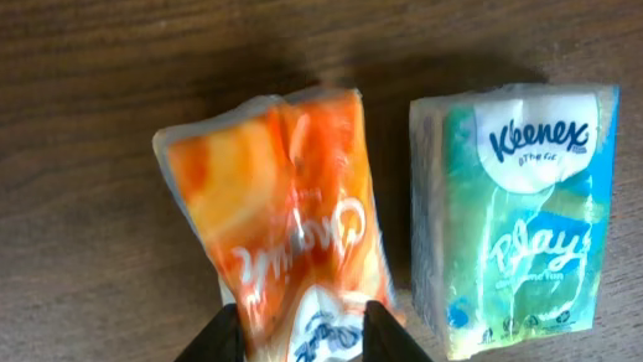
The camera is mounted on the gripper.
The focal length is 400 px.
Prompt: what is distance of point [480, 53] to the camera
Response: Estimated at 5.2 inches.

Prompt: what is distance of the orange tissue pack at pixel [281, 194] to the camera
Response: Estimated at 3.8 inches.

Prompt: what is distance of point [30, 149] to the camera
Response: Estimated at 4.4 inches.

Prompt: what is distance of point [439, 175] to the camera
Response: Estimated at 4.3 inches.

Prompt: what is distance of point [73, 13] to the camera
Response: Estimated at 4.2 inches.

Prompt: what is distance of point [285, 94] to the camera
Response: Estimated at 4.8 inches.

